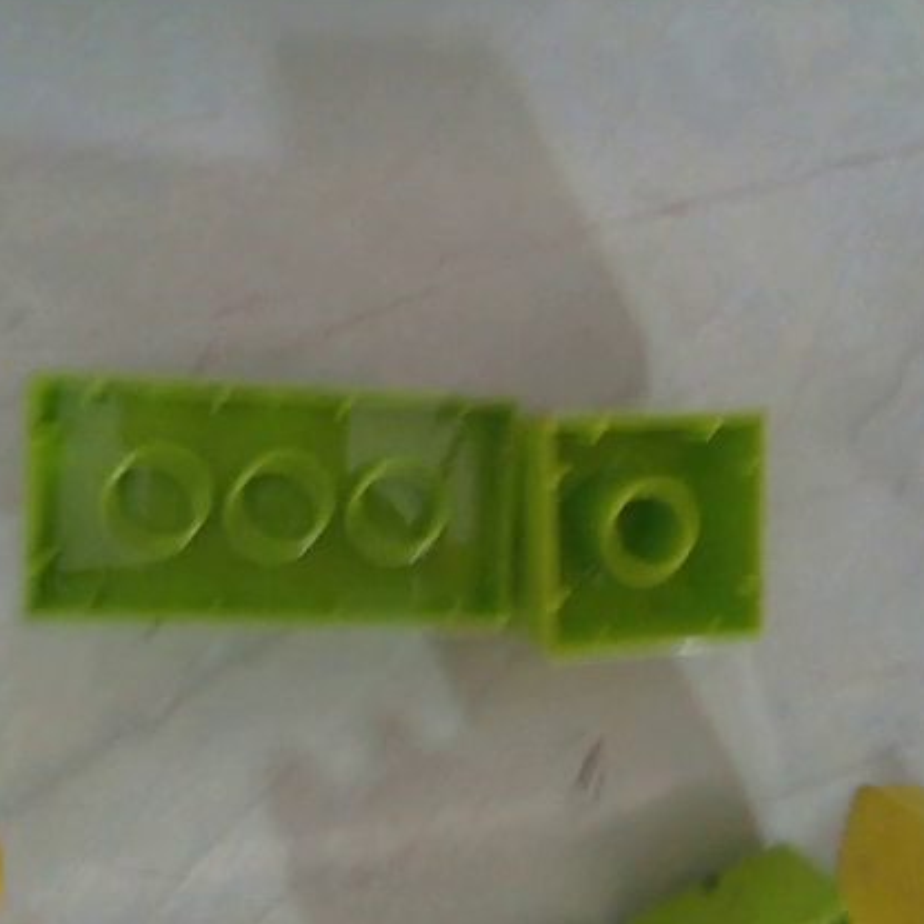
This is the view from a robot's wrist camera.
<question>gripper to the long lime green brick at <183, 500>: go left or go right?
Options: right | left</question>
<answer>left</answer>
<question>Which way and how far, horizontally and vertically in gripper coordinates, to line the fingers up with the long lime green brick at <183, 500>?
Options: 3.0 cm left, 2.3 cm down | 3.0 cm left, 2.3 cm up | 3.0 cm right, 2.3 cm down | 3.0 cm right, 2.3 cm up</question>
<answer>3.0 cm left, 2.3 cm up</answer>
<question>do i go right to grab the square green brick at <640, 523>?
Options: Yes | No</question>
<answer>Yes</answer>
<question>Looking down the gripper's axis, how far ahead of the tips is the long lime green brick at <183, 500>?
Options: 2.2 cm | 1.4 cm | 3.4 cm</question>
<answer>3.4 cm</answer>
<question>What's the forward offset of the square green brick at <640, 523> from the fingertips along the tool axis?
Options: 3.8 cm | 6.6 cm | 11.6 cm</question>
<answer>3.8 cm</answer>
